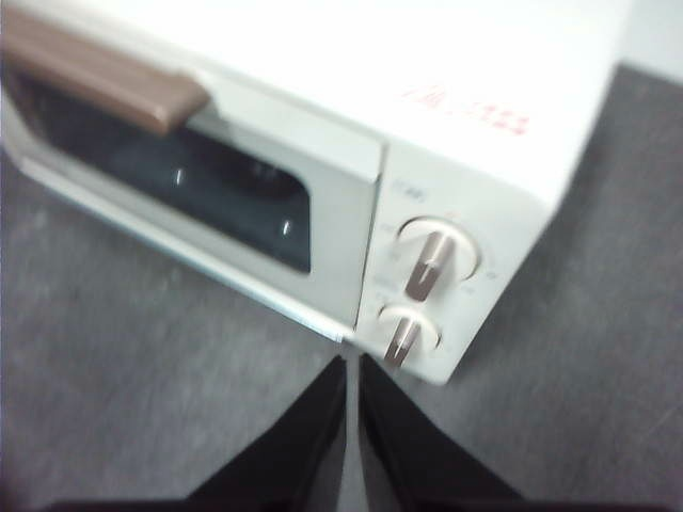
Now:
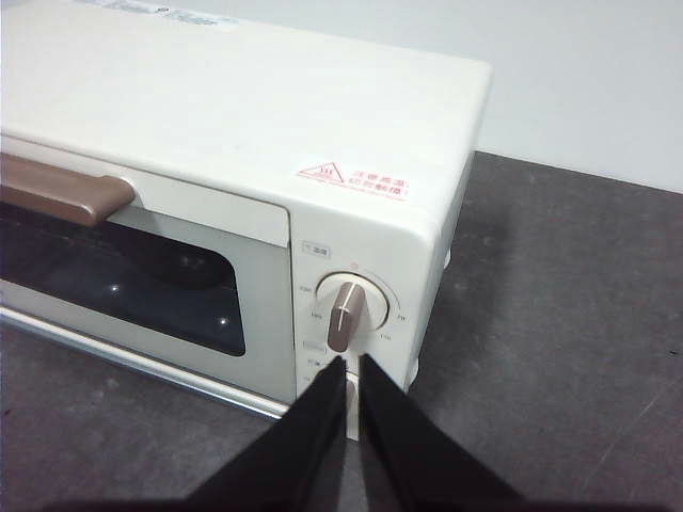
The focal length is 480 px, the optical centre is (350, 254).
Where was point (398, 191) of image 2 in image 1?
[520, 132]
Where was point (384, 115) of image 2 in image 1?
[507, 21]
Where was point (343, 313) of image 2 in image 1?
[429, 268]
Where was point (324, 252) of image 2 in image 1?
[418, 195]
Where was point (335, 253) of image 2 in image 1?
[430, 198]
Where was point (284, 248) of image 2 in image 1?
[371, 182]
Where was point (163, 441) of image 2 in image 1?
[223, 339]
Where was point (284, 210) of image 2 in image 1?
[378, 144]
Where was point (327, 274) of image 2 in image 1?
[415, 217]
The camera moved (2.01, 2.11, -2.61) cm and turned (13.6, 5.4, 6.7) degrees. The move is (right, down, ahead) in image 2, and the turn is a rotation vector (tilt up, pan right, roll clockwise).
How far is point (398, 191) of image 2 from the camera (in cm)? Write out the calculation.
Match in image 1: (520, 132)
Lens distortion: small
Without the rotation = (520, 132) rotated by (-13.6, -5.4, -6.7) degrees = (458, 235)
Disparity in x = 458 - 398 = 60 px
Pixels from centre = 458 - 350 = 108 px
Depth = (focal length * move right - pixels from centre * move ahead) / disparity = (480 * 2.01 - 108 * (-2.61)) / 60 = (964.8 - (-281.88)) / 60 = 1246.68 / 60 = 20.8 cm
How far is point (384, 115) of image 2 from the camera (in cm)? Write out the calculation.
Match in image 1: (507, 21)
Lens distortion: small
Without the rotation = (507, 21) rotated by (-13.6, -5.4, -6.7) degrees = (429, 141)
Disparity in x = 429 - 384 = 45 px
Pixels from centre = 429 - 350 = 79 px
Depth = (focal length * move right - pixels from centre * move ahead) / disparity = (480 * 2.01 - 79 * (-2.61)) / 45 = (964.8 - (-206.19)) / 45 = 1170.99 / 45 = 26.0 cm
